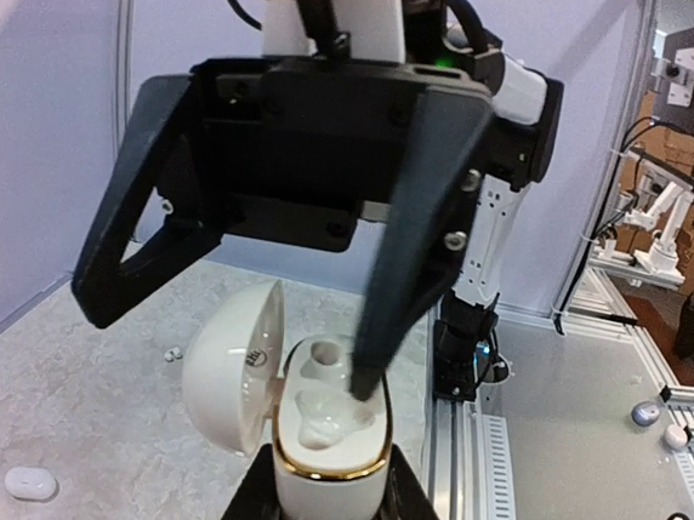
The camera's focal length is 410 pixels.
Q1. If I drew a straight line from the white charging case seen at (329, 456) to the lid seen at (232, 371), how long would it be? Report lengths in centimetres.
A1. 2.4 centimetres

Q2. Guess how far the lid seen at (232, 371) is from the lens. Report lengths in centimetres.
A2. 7.3 centimetres

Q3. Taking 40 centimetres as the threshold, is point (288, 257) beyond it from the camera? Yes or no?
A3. Yes

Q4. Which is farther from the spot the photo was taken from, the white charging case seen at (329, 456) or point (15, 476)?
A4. Point (15, 476)

